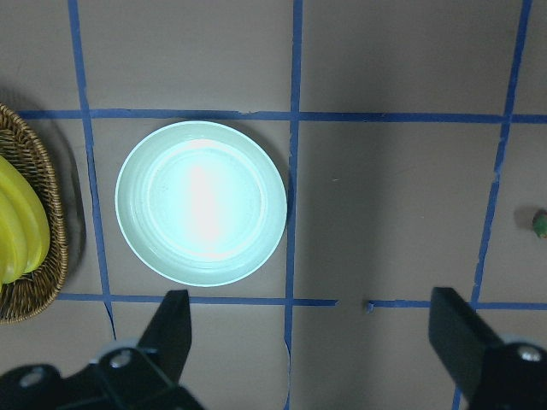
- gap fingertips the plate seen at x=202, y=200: 33.4 centimeters
